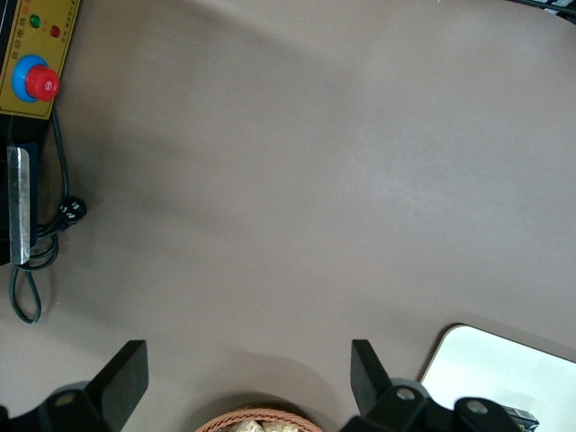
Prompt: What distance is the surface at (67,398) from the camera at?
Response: 9.2cm.

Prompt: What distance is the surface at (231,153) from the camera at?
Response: 50.7cm.

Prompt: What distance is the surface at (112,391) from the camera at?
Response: 10.6cm.

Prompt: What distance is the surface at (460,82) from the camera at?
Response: 48.3cm.

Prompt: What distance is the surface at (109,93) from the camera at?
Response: 49.6cm.

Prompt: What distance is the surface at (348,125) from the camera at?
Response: 49.8cm.

